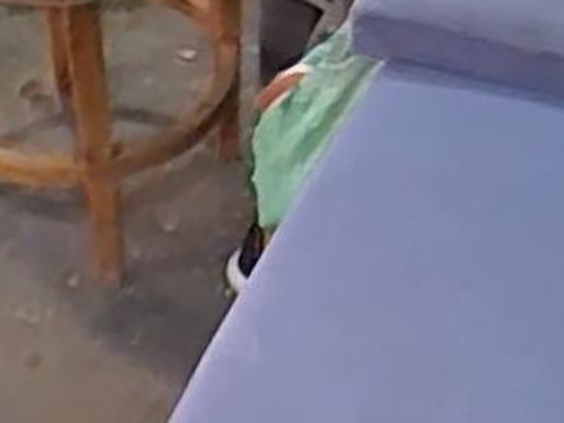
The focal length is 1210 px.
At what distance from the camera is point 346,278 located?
2.143 ft

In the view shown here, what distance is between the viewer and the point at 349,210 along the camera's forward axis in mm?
680

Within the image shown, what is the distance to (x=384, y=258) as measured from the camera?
66.1 centimetres

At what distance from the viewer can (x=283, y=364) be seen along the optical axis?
2.058 feet

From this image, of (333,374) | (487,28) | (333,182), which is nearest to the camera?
(333,374)

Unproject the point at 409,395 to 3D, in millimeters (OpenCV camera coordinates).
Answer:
(65, 94, 614)

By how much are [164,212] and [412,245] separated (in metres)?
1.099

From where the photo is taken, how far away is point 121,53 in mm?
2085

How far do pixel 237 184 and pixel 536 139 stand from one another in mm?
1018

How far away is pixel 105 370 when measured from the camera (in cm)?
152.1

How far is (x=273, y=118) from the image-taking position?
3.621 ft

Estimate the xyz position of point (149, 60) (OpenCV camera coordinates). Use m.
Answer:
(-0.224, -0.256, 2.062)

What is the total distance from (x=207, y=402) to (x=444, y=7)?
331 mm

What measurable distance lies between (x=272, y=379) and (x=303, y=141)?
0.463 m

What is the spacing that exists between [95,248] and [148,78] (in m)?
0.360

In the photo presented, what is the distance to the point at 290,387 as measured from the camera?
0.619 m

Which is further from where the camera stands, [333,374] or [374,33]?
[374,33]

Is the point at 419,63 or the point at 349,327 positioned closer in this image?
the point at 349,327

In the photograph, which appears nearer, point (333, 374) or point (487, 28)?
point (333, 374)

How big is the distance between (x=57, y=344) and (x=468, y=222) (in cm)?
98.7

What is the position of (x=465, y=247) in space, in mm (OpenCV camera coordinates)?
(102, 20, 669)

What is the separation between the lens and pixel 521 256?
2.188 feet

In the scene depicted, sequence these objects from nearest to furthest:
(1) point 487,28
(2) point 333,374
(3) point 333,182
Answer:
(2) point 333,374 < (3) point 333,182 < (1) point 487,28
